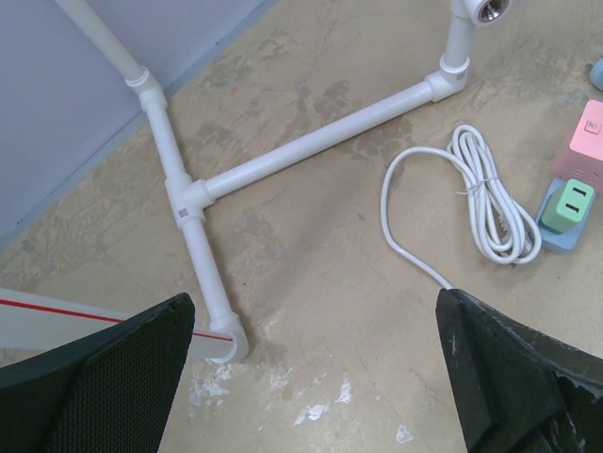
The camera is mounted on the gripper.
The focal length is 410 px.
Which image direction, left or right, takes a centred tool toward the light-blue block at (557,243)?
right

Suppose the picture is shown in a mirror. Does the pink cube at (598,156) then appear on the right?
no

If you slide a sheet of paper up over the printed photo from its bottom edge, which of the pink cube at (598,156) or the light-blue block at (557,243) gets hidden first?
the light-blue block

